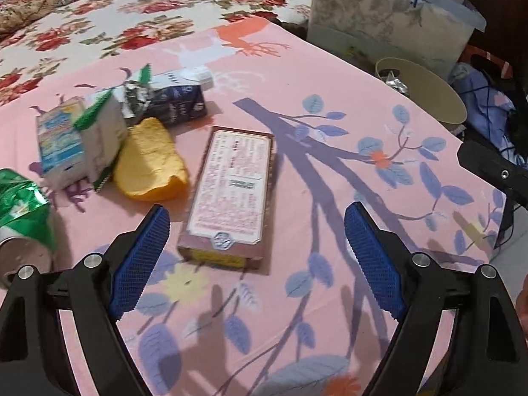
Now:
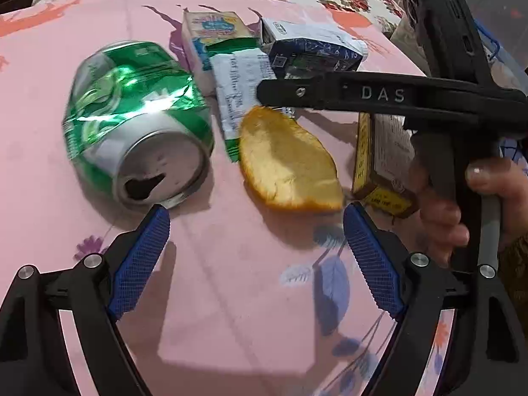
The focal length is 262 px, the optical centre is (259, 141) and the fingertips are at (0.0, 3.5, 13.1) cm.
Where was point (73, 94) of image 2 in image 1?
out of view
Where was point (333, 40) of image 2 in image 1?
[163, 84]
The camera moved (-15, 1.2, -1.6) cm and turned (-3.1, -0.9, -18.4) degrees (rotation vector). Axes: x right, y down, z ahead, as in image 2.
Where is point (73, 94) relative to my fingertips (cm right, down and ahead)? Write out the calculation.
Same point in image 1: out of view, so can't triangulate
Depth by eye ≈ 12.7 cm
Right of the camera ≈ -11.2 cm
Down from the camera ≈ -2.8 cm
Offset = (right, down, depth) - fingertips = (-11.2, -2.8, 12.7) - (0.0, 3.5, 13.1) = (-11.2, -6.3, -0.4) cm
Between the fingers? no
